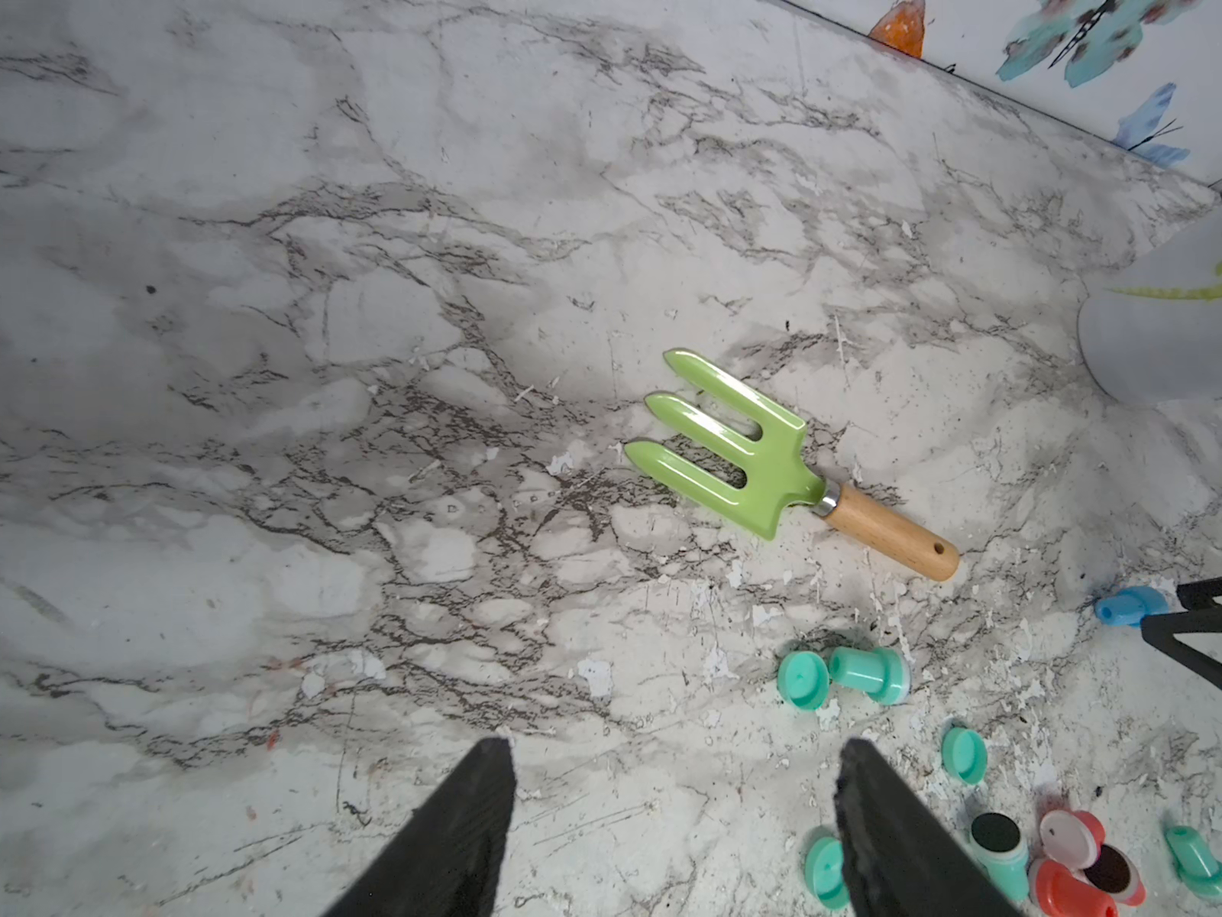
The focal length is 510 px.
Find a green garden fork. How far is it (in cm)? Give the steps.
Location: (780, 485)
Opposite edges: (646, 398), (941, 580)
Span in the image = √((941 - 646)² + (580 - 398)²) = 347 px
True span ≈ 18.8 cm
Distance = focal length × true span / span in the image = 510 × 18.8 / 347 = 27.6 cm
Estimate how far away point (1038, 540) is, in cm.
35.3
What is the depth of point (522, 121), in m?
0.264
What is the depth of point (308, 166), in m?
0.221
